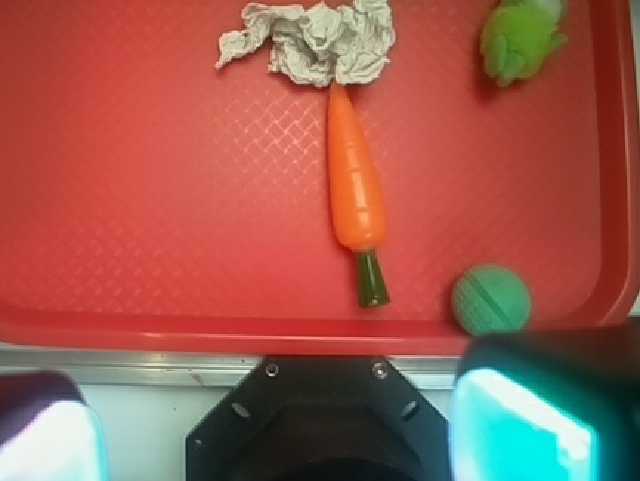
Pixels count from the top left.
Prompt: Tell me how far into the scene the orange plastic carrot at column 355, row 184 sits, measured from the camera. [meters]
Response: 0.270

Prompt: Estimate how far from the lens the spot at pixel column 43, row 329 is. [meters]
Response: 0.260

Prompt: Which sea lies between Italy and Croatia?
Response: The Adriatic Sea lies between Italy and Croatia.

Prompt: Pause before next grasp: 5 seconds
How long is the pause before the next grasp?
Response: 5 seconds

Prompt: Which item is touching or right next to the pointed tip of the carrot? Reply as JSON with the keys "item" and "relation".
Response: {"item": "crumpled off-white material", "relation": "next to the carrot's tip"}

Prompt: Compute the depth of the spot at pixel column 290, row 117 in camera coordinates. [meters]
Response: 0.288

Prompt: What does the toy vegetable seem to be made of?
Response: Shiny plastic

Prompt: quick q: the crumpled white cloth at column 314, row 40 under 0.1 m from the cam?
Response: no

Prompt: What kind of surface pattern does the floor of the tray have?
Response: It has a raised, woven-looking crisscross texture.

